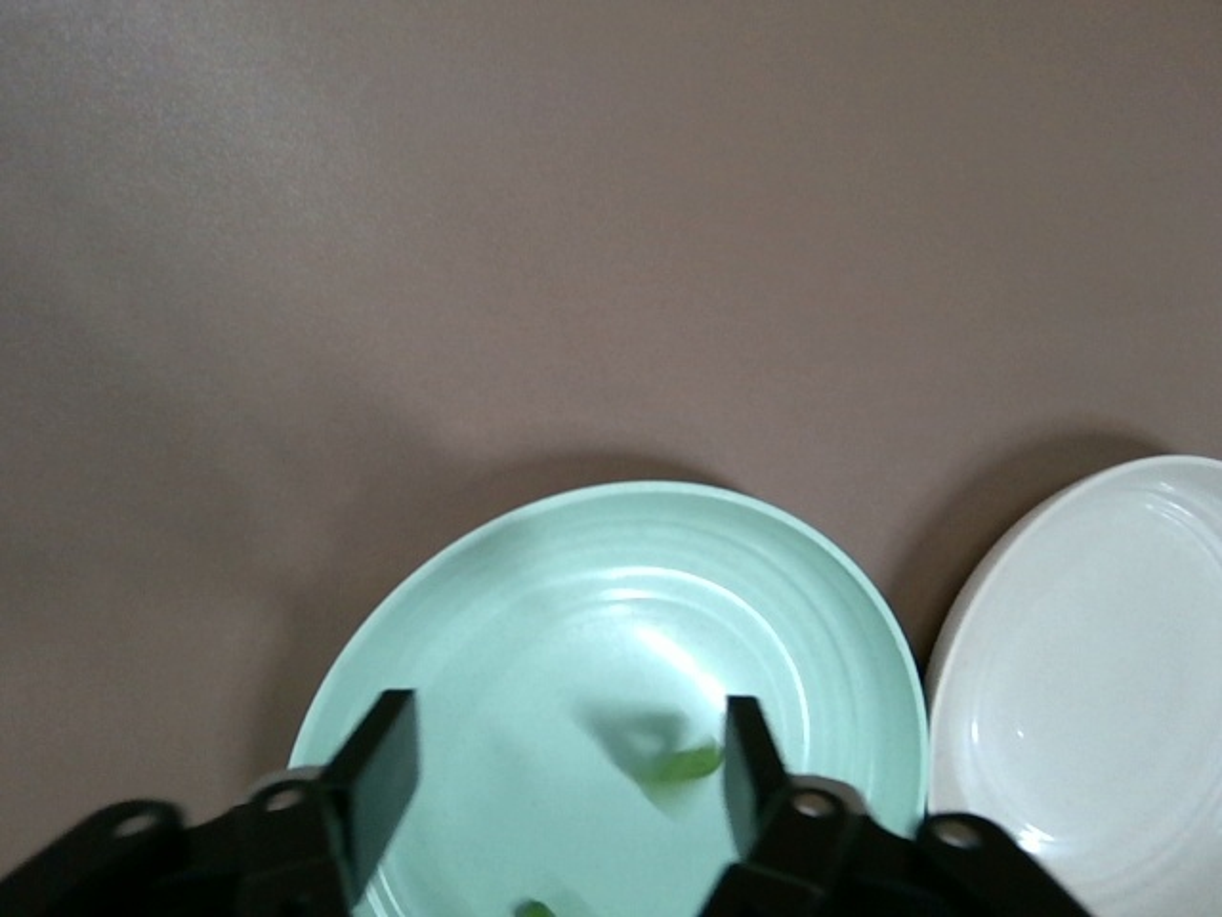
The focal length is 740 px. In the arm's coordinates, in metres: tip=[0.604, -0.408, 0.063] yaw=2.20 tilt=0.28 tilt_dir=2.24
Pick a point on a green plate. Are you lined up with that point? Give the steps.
Green plate: at (575, 640)
Going straight down, the gripper lands at: (524, 656)
Gap right in the image ≈ 0.016 m
Gap up in the image ≈ 0.003 m
Image right, in the arm's axes = (cos(yaw), sin(yaw)) = (cos(2.20), sin(2.20)) = (-0.589, 0.808)
Image up, in the arm's axes = (-sin(yaw), cos(yaw)) = (-0.808, -0.589)
Move = gap right * image right + gap up * image up = 0.016 * (-0.589, 0.808) + 0.003 * (-0.808, -0.589) = (-0.012, 0.011) m
Target = tip + move = (0.604, -0.408) + (-0.012, 0.011) = (0.592, -0.397) m
Distance to move = sqrt((-0.012)^2 + 0.011^2) = 0.016 m
Lined up (within 0.02 m)? 0.016 < 0.02, so yes
